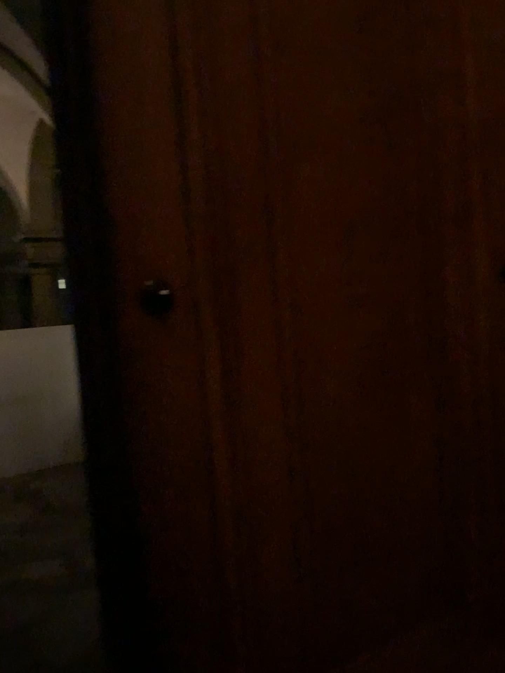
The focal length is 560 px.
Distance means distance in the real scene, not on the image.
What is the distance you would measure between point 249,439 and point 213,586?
0.27 m

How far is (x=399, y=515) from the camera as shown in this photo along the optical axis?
4.41 ft

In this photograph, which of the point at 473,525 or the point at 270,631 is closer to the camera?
the point at 270,631

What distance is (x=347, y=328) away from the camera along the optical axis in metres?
1.24

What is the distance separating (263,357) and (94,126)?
505 mm

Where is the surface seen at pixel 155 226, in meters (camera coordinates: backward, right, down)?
(-0.95, -0.16, -0.18)

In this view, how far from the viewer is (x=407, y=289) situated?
1.35 m

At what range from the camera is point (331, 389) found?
122 centimetres

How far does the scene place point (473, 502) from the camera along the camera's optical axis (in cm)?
145

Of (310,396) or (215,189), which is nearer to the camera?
(215,189)

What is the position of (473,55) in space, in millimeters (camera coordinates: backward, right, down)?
(-1445, 574, -708)

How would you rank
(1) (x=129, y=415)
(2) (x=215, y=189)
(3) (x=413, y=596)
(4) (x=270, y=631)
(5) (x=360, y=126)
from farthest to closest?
(3) (x=413, y=596), (5) (x=360, y=126), (4) (x=270, y=631), (2) (x=215, y=189), (1) (x=129, y=415)

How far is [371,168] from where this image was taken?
1.27 metres

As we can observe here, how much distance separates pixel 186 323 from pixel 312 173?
0.44 metres

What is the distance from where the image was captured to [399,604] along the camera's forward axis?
1341 millimetres

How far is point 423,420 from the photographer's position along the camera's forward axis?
4.54 feet

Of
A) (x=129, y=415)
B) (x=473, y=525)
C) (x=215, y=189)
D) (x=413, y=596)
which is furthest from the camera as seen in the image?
(x=473, y=525)

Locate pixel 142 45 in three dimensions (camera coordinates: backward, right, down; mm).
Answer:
(-925, -181, -471)

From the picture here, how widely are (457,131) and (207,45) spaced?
2.46 feet

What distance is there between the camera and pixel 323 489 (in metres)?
1.21

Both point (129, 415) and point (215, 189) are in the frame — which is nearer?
point (129, 415)

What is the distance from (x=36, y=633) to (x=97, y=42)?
4099 mm

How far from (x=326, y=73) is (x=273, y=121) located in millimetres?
193
